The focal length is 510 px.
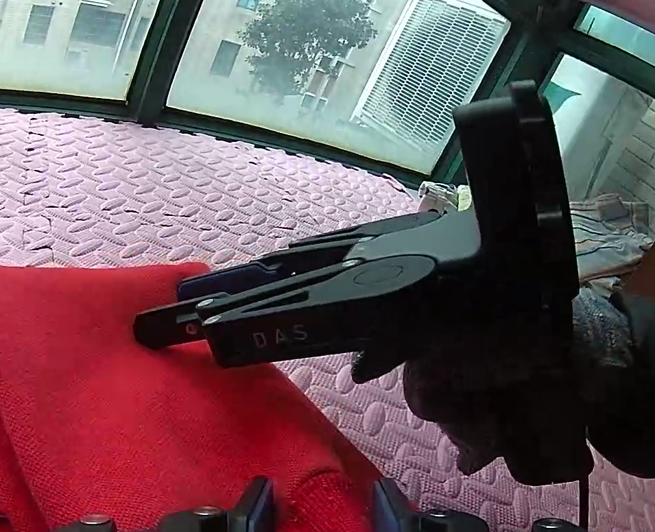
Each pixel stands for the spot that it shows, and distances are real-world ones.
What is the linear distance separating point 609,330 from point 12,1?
74.5cm

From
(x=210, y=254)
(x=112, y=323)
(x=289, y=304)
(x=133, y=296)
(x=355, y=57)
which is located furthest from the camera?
(x=355, y=57)

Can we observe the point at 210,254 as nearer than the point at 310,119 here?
Yes

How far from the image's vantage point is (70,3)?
56.9 cm

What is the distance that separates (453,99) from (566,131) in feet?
1.161

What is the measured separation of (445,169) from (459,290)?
35.57 inches

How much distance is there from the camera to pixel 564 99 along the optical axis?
1.121m

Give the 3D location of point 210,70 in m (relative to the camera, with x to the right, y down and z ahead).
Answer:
(-0.173, -0.305, 0.728)

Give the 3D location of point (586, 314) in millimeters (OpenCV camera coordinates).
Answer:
(113, 17, 203)

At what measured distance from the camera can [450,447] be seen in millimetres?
317

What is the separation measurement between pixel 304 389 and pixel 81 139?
423mm

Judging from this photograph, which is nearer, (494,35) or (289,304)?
(289,304)

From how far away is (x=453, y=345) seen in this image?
0.633ft

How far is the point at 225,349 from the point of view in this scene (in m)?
0.185

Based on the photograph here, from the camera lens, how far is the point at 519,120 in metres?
0.150

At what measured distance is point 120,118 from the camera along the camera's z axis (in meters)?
0.664

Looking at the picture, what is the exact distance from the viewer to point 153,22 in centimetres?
63.2

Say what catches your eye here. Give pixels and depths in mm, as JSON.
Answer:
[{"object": "folded red knitted garment", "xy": [100, 380], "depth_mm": 175}]
